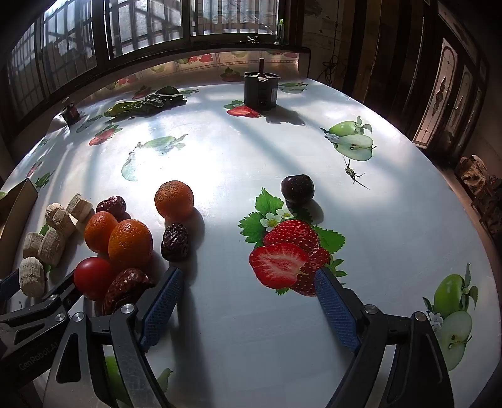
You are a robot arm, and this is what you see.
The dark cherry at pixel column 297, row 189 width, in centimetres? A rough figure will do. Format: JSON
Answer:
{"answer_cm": 3}
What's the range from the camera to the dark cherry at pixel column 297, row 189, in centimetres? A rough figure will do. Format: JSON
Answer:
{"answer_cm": 14}
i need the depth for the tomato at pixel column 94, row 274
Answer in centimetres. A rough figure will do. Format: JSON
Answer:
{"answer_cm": 9}
